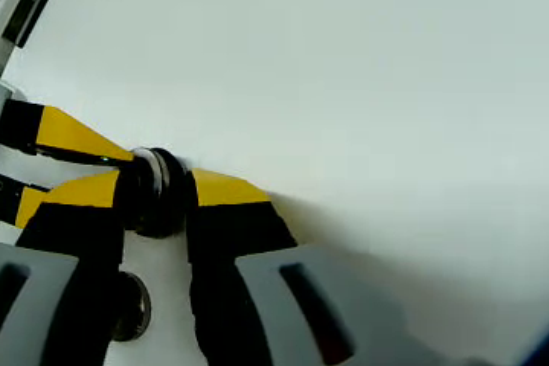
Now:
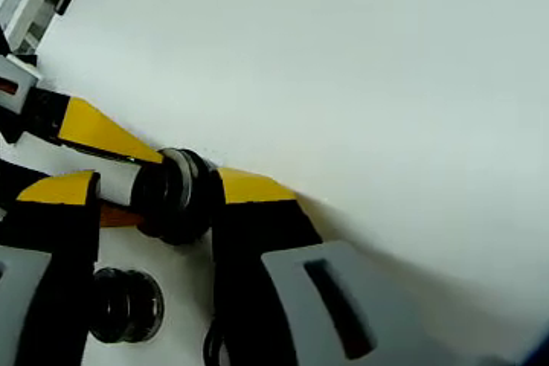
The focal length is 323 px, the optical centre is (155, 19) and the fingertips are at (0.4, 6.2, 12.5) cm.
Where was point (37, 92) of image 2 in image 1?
[12, 103]
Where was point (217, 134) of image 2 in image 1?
[186, 138]
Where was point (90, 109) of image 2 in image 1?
[64, 116]
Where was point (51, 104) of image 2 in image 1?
[25, 114]
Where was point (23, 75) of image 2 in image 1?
out of view
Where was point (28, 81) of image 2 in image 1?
[3, 94]
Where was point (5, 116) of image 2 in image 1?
out of view
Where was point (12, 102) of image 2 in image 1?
out of view
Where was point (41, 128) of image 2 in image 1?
[17, 138]
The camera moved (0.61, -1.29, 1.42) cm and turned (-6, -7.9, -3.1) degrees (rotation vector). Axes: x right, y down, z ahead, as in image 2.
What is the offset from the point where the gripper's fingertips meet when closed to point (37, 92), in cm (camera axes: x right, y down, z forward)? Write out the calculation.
Same point in image 1: (12, 103)
Lens distortion: significant, but it mostly cancels in the depth
Without the rotation = (12, 103) rotated by (6, 7.9, 3.1) degrees = (62, 58)
Disparity in y = 58 - 92 = -34 px
Pixels from centre = 58 - 19 = 39 px
Depth = (focal length * move down - pixels from centre * move ahead) / disparity = (323 * (-1.29) - 39 * 1.42) / (-34) = (-416.67 - 55.38) / (-34) = -472.05 / (-34) = 13.9 cm
Right of the camera ≈ -5.4 cm
Down from the camera ≈ 3.3 cm
Offset = (right, down, depth) - fingertips = (-5.4, 3.3, 13.9) - (0.4, 6.2, 12.5) = (-5.8, -2.9, 1.4) cm
Between the fingers? no
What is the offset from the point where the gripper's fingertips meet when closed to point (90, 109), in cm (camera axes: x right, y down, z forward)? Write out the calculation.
Same point in image 1: (64, 116)
Lens distortion: small
Without the rotation = (64, 116) rotated by (6, 7.9, 3.1) degrees = (108, 74)
Disparity in y = 74 - 109 = -35 px
Pixels from centre = 74 - 19 = 55 px
Depth = (focal length * move down - pixels from centre * move ahead) / disparity = (323 * (-1.29) - 55 * 1.42) / (-35) = (-416.67 - 78.1) / (-35) = -494.77 / (-35) = 14.1 cm
Right of the camera ≈ -2.9 cm
Down from the camera ≈ 4.1 cm
Offset = (right, down, depth) - fingertips = (-2.9, 4.1, 14.1) - (0.4, 6.2, 12.5) = (-3.3, -2.1, 1.6) cm
Between the fingers? no
